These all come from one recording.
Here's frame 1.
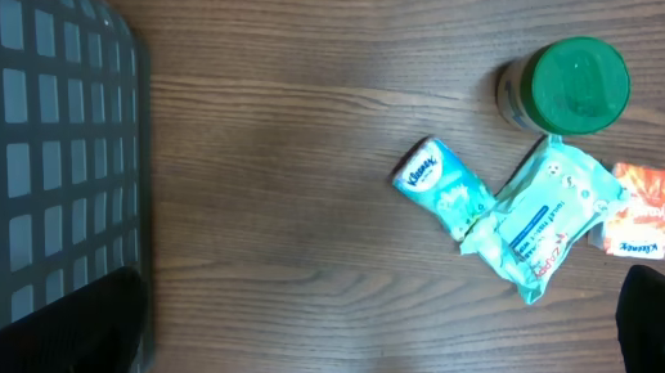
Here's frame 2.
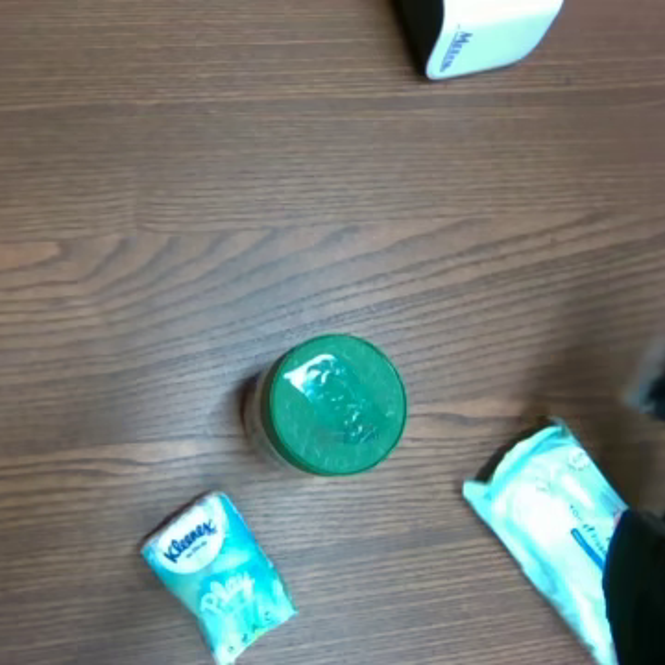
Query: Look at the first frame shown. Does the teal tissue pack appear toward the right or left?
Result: right
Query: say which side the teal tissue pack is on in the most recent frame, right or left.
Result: left
